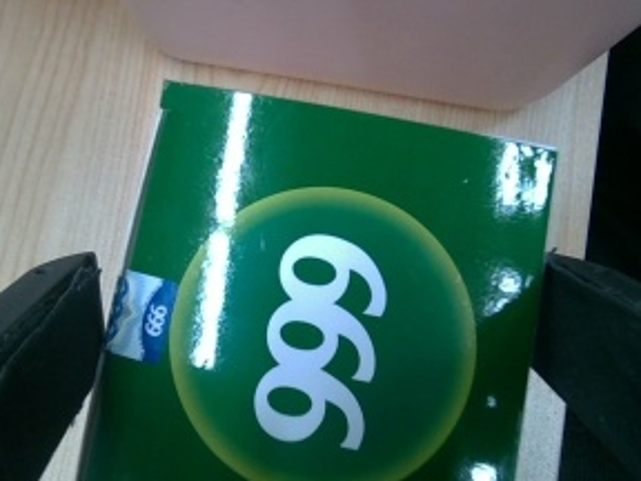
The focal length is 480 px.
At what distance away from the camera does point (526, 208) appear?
95 millimetres

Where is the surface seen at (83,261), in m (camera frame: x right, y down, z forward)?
(-0.042, 0.004, 0.081)

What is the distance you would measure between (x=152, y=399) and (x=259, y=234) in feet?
0.12

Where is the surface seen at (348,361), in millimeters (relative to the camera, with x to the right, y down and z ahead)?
(5, 22, 88)

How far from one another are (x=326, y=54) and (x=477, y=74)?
0.193ft

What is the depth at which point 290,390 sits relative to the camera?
3.42 inches

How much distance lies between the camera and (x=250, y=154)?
0.301 feet

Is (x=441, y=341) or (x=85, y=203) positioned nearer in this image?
(x=441, y=341)

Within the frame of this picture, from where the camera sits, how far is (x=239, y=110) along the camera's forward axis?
0.09m

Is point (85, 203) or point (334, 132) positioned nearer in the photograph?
point (334, 132)

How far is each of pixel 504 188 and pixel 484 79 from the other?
0.12m

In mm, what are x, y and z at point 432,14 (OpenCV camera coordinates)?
(36, -73, 161)

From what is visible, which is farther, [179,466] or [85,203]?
[85,203]

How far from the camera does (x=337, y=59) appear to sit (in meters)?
0.20

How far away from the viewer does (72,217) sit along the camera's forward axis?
0.608 ft

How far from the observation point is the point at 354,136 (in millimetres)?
94

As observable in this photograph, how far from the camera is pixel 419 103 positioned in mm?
220

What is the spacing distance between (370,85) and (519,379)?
0.15 metres

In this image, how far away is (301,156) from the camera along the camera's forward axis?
0.303 feet

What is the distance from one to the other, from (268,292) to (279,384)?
1.7 centimetres

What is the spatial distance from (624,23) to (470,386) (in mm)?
132
